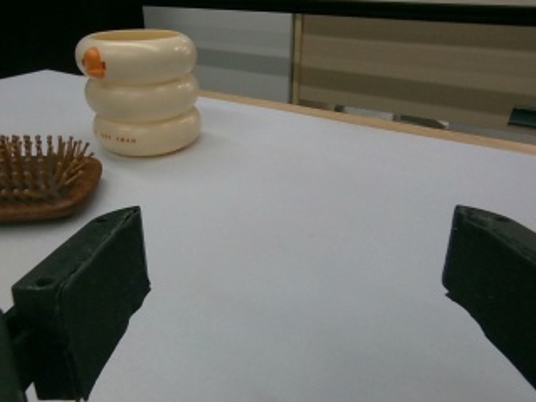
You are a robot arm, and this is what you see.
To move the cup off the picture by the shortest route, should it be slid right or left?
Left.
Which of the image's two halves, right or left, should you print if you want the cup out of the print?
Right.
